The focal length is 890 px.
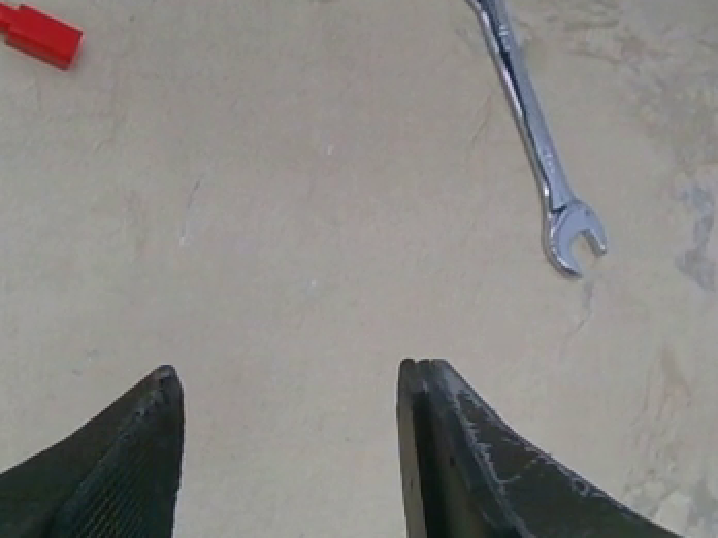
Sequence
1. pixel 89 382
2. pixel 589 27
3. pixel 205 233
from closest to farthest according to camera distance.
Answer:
pixel 89 382 → pixel 205 233 → pixel 589 27

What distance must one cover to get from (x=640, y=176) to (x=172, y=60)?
0.832ft

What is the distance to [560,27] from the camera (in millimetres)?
446

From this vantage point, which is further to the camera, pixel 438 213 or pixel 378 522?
pixel 438 213

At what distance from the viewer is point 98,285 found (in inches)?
12.45

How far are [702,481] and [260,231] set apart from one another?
0.881ft

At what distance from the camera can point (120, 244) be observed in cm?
32.2

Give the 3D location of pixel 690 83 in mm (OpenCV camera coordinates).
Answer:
(185, -104, 491)

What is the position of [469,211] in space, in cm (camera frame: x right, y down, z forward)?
(5.0, -2.7, 40.3)

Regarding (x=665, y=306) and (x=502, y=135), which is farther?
(x=665, y=306)

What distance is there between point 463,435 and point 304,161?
0.266 metres

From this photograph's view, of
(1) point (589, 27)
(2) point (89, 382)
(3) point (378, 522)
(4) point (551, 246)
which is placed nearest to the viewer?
(2) point (89, 382)

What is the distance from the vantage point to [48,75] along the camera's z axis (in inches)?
12.40

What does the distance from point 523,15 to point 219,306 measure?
216 millimetres

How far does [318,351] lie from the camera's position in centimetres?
35.7

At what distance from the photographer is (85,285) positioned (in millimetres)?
314

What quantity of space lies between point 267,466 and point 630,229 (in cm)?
22.7

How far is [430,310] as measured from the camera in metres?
0.386

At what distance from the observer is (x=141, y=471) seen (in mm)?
107

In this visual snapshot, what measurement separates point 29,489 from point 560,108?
15.21 inches

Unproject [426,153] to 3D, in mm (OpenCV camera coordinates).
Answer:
(30, -52, 395)

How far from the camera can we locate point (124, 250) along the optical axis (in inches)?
12.69
